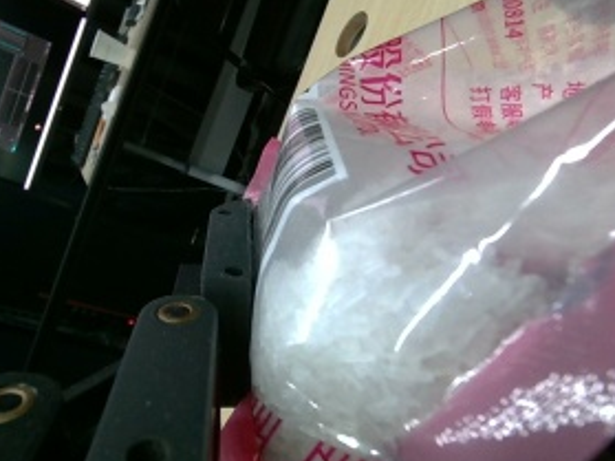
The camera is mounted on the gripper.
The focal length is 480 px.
(1) Does the camera see the spot at (87, 360) from a shorter distance than the spot at (395, 334)? (yes/no)
Solution: no
(2) Give me the depth of the spot at (389, 234).
Solution: approximately 7.0 centimeters
(3) Camera-to-spot at (369, 290) range?
Solution: approximately 7.0 centimeters
